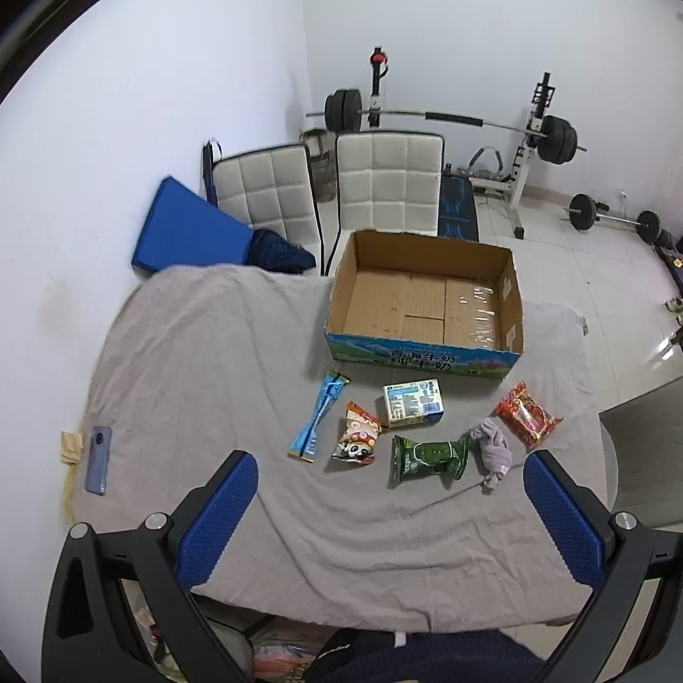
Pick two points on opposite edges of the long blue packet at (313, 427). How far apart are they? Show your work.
Actual span ~ 14.8 cm
Endpoints: (299, 460), (339, 373)
Span in the image = sqrt((339 - 299)**2 + (460 - 373)**2) = 96 px
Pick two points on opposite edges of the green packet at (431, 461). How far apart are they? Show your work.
Actual span ~ 11.2 cm
Endpoints: (390, 461), (467, 462)
Span in the image = sqrt((467 - 390)**2 + (462 - 461)**2) = 77 px
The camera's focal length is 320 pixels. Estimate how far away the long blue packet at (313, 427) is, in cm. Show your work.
Distance = focal length * actual span / span in the image = 320 * 14.8 / 96 = 49.3 cm
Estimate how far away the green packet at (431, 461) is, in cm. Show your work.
Distance = focal length * actual span / span in the image = 320 * 11.2 / 77 = 46.5 cm
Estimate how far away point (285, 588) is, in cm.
34.1
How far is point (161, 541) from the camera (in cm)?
5.6
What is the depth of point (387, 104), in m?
1.554
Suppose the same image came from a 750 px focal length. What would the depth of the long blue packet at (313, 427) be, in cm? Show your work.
Distance = focal length * actual span / span in the image = 750 * 14.8 / 96 = 115.6 cm
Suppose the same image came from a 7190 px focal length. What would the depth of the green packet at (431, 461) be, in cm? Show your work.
Distance = focal length * actual span / span in the image = 7190 * 11.2 / 77 = 1045.8 cm
